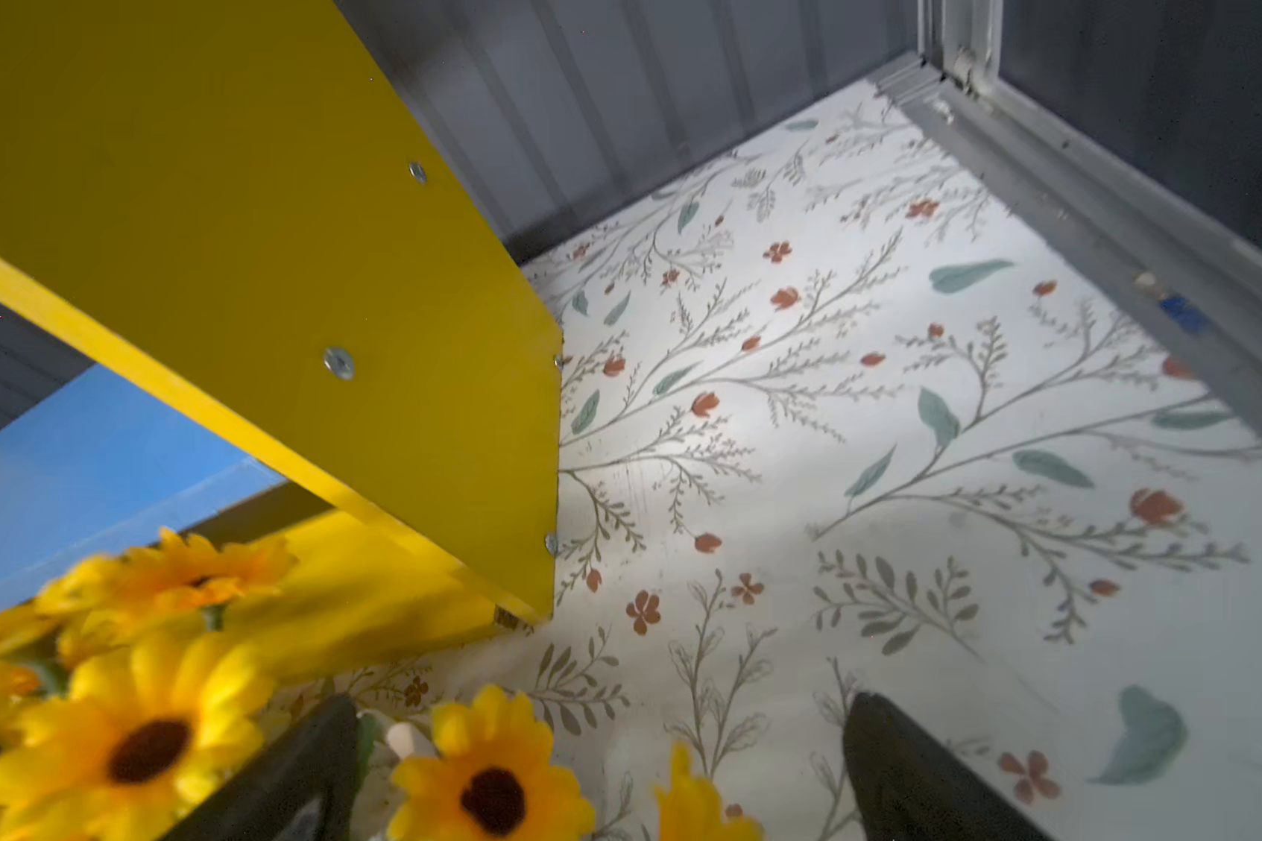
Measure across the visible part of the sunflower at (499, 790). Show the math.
True size ≈ 3.4 cm
Edges: (405, 790), (579, 790)
Apparent size = 579 − 405 = 174 px
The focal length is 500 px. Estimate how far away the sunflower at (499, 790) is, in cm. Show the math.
Distance from the camera = focal length × true size / apparent size = 500 × 3.4 / 174 = 9.8 cm
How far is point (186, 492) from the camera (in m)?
0.158
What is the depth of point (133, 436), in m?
0.216
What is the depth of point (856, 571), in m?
0.187
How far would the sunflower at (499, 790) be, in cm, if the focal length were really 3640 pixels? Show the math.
Distance from the camera = focal length × true size / apparent size = 3640 × 3.4 / 174 = 71.1 cm
